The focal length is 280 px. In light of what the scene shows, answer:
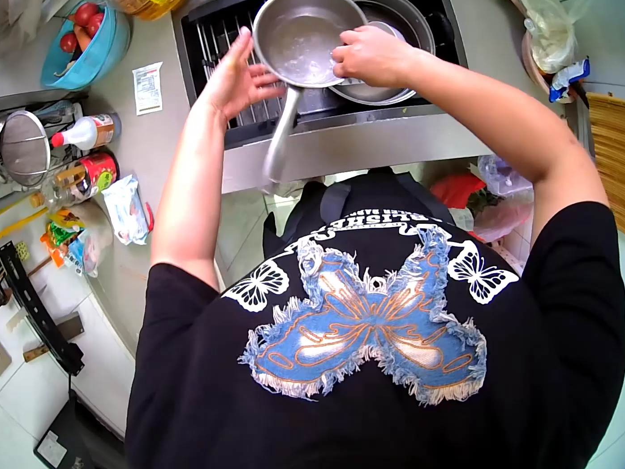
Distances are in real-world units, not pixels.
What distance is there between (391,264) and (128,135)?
743 millimetres

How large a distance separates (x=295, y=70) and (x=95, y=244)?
731mm

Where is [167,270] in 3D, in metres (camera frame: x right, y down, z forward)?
(-0.173, 0.046, 0.299)

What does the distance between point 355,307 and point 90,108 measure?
88.2 cm

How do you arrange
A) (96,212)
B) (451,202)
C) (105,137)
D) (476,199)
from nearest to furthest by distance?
(105,137) < (96,212) < (451,202) < (476,199)

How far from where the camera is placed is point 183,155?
33.2 cm

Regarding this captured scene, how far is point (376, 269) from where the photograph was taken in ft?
0.710

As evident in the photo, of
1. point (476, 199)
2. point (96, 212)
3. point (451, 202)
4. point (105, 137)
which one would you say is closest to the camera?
point (105, 137)

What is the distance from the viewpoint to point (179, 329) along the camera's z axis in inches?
8.69

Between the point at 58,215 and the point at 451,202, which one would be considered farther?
the point at 451,202

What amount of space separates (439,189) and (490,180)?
47.7cm

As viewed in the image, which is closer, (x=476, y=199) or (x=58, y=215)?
(x=58, y=215)

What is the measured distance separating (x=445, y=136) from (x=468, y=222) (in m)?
0.385

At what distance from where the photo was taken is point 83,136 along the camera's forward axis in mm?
448

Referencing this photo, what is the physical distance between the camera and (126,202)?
597 millimetres

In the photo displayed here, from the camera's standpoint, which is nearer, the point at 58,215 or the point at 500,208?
the point at 58,215

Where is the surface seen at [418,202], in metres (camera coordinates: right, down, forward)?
(0.162, -0.048, 0.397)

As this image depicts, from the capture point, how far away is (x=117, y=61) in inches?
18.79

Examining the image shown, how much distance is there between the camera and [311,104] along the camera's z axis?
2.866ft

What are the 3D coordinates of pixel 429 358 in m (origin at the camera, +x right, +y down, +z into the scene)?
(0.083, 0.086, 0.166)

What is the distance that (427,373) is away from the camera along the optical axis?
160mm

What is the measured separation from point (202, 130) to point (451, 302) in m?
0.351

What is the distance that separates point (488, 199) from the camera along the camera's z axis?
3.186 feet
